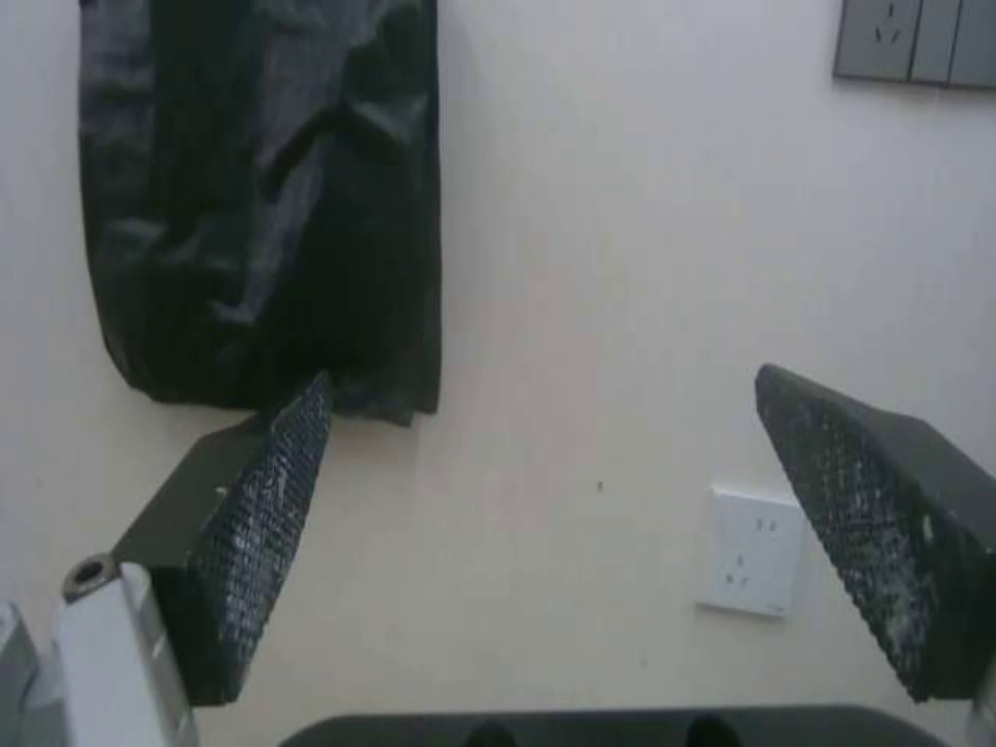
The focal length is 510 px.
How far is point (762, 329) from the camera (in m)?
0.451
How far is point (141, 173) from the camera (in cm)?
40.8
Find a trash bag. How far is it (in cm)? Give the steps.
Position in the image: (260, 133)
Edge pixels: (83, 211), (438, 211)
Apparent size = 438 − 83 = 355 px
Actual size ≈ 30.1 cm
Depth = focal length × actual size ÷ apparent size = 510 × 30.1 ÷ 355 = 43.2 cm
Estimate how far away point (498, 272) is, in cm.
45.3
